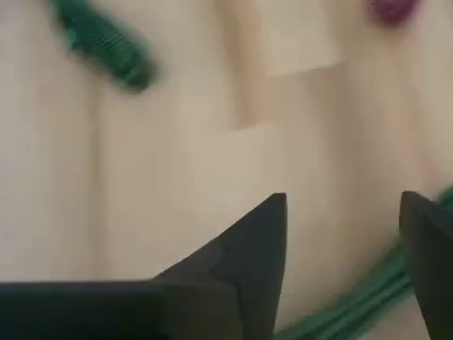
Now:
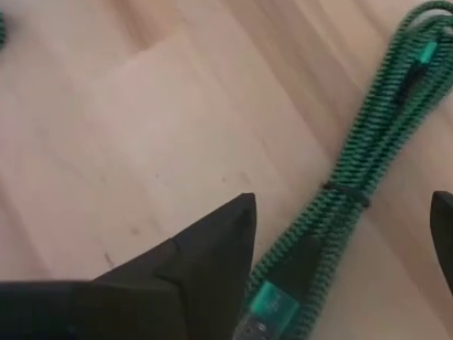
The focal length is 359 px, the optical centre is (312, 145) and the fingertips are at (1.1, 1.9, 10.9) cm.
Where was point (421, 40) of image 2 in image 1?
out of view
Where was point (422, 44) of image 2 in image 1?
out of view
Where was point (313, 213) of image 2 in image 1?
[316, 324]
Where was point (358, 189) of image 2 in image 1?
[358, 320]
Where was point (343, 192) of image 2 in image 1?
[344, 318]
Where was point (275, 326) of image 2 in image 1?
out of view
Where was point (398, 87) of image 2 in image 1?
[418, 244]
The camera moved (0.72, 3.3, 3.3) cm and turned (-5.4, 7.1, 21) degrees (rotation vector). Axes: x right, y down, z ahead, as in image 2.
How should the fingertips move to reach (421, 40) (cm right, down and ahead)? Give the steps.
Same point in image 1: out of view, so can't triangulate
Depth by eye ≈ 14.1 cm
Right of the camera = (x - centre x) · depth / focal length = (421 - 312) · 14.1 / 359 = 4.3 cm
Down from the camera = (y - centre y) · depth / focal length = (40 - 145) · 14.1 / 359 = -4.1 cm
Offset = (right, down, depth) - fingertips = (4.3, -4.1, 14.1) - (1.1, 1.9, 10.9) = (3.2, -6.0, 3.2) cm
Between the fingers? no
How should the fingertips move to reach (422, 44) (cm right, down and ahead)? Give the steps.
Same point in image 1: out of view, so can't triangulate
Depth by eye ≈ 14.0 cm
Right of the camera = (x - centre x) · depth / focal length = (422 - 312) · 14.0 / 359 = 4.3 cm
Down from the camera = (y - centre y) · depth / focal length = (44 - 145) · 14.0 / 359 = -3.9 cm
Offset = (right, down, depth) - fingertips = (4.3, -3.9, 14.0) - (1.1, 1.9, 10.9) = (3.2, -5.8, 3.1) cm
Between the fingers? no
